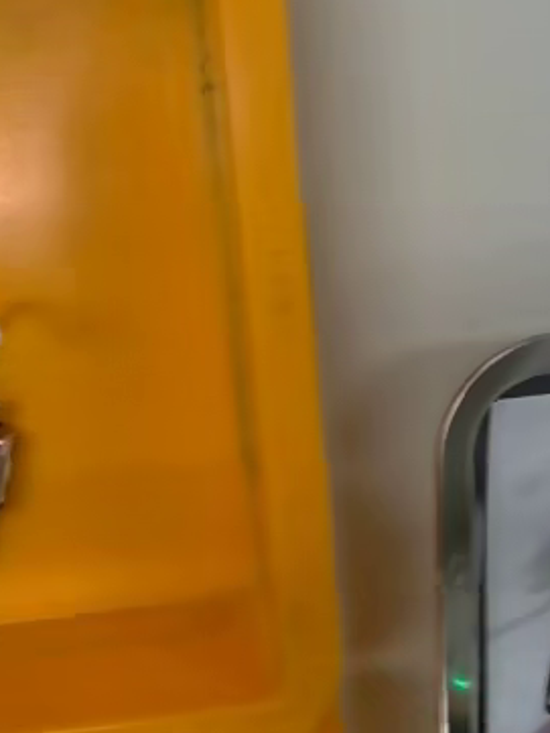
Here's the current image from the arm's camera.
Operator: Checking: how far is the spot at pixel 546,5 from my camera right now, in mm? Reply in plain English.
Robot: It's about 265 mm away.
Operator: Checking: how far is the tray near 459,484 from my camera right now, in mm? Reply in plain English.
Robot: It's about 255 mm away.
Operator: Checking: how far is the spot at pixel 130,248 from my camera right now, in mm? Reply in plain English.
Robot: It's about 264 mm away.
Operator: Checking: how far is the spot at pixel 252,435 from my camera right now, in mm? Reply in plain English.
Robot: It's about 245 mm away.
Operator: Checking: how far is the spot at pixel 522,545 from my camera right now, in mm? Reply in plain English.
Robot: It's about 289 mm away.
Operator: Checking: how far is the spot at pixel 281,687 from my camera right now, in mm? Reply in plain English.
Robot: It's about 223 mm away.
